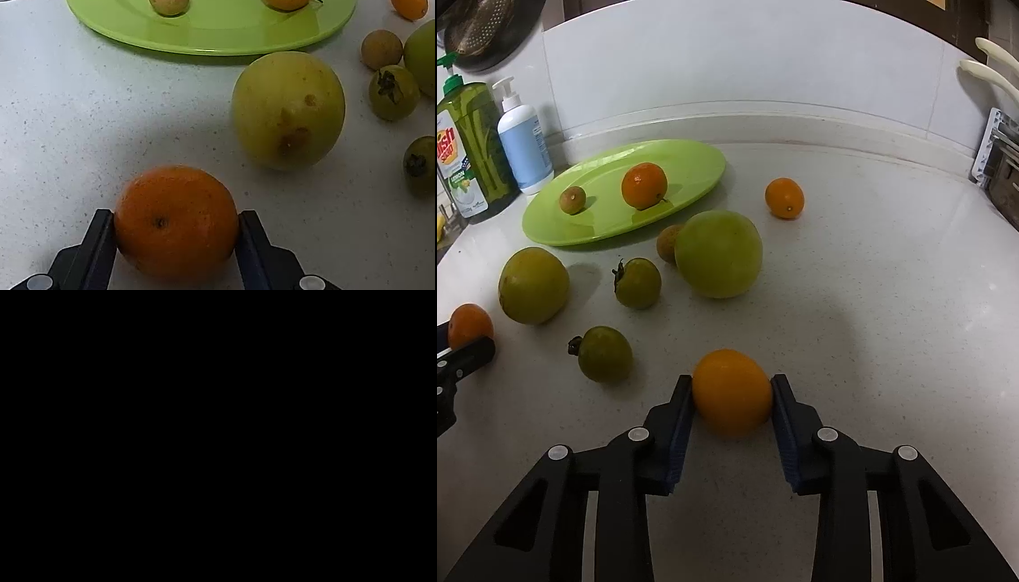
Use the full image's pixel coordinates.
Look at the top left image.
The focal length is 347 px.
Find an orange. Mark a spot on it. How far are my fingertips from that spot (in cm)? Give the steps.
Where the fingertips would meet: pixel (174, 221), depth ≈ 13.1 cm
Orange: pixel (177, 222), depth ≈ 10.0 cm
Ahead = object depth - fingertip depth = 10.0 - 13.1 = -3.1 cm
Right of the fingertips ≈ 0.1 cm
Down from the fingertips ≈ -0.8 cm
Distance = √(ahead² + right² + down²) = √((-3.1)² + 0.1² + (-0.8)²) = 3.2 cm
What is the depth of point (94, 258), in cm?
8.8
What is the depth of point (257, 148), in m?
0.128
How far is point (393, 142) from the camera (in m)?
0.155
